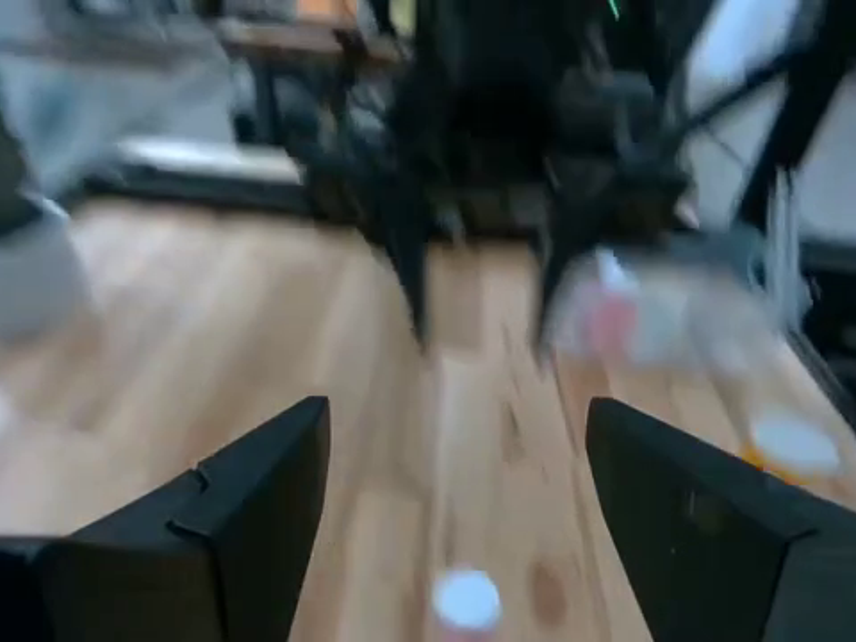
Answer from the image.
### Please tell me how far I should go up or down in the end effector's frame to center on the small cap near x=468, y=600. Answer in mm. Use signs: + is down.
192

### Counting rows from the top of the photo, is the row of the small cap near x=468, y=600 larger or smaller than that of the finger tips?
larger

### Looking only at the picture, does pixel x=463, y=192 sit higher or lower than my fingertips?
higher

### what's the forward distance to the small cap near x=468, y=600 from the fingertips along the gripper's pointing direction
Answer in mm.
147

